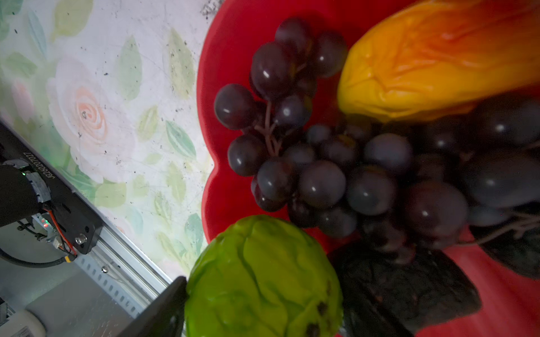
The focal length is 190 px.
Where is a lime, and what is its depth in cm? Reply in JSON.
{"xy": [263, 277], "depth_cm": 6.7}
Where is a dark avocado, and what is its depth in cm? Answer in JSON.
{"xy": [402, 291], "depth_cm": 8.9}
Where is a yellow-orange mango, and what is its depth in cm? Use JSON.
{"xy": [424, 65], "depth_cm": 6.4}
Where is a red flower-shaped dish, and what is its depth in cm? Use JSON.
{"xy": [230, 52], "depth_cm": 8.4}
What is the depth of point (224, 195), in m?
0.110
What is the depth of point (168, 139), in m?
0.165
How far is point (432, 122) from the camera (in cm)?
7.6
